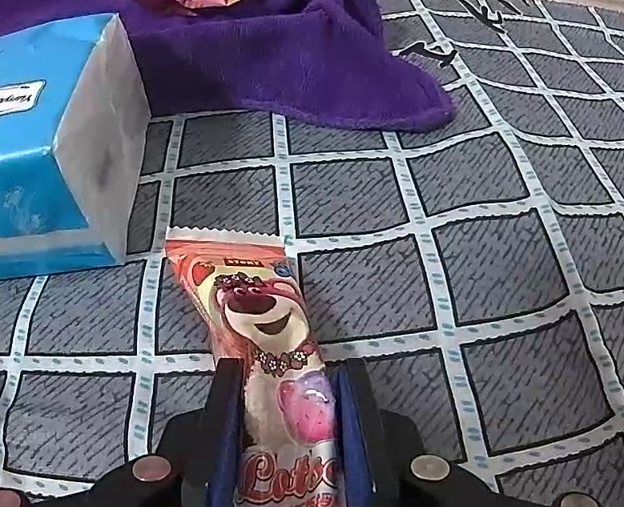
Farther one, pixel x=557, y=72 or pixel x=300, y=145?

Of the pair pixel x=557, y=72 and pixel x=300, y=145, the one farther out is pixel x=557, y=72.

Farther one, pixel x=517, y=95 or pixel x=442, y=26?

Of the pair pixel x=517, y=95 and pixel x=442, y=26, the one farther out is pixel x=442, y=26.

Tell me how far into the scene pixel x=247, y=340 sits, measured from the camera.

Pixel x=247, y=340 lies at roughly 11.5 cm from the camera.

Calculate the distance from pixel x=557, y=72 to pixel x=517, y=95.

Straight-line distance, pixel x=557, y=72 to pixel x=517, y=95: 4.4 cm.

How far away from the viewer does pixel x=8, y=190 sit?

The depth of pixel x=8, y=190 is 11.4 cm.

How far back from the lens is pixel x=29, y=368?

The distance between the lens and pixel x=29, y=368 is 12.6 cm.

